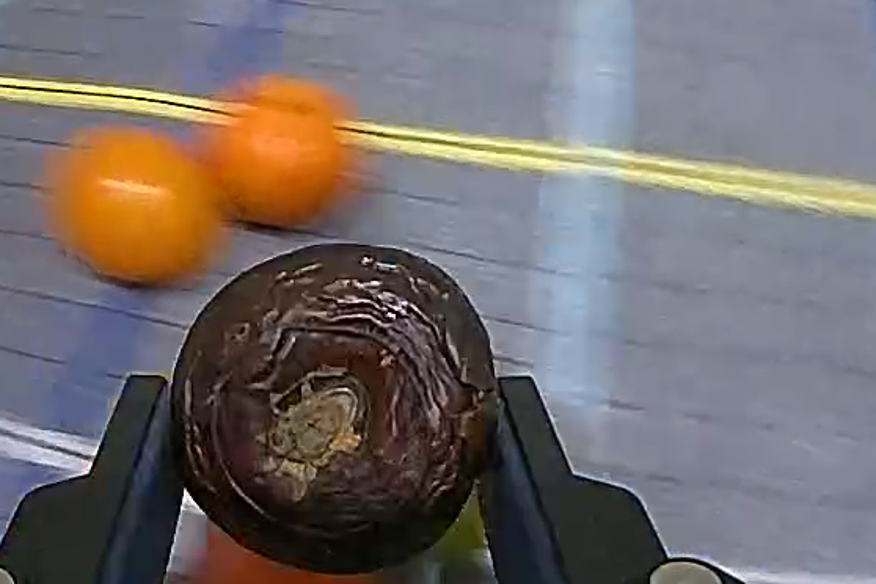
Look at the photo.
Edge to edge, the dark brown round fruit at pixel <336, 390> spans 4 centimetres.
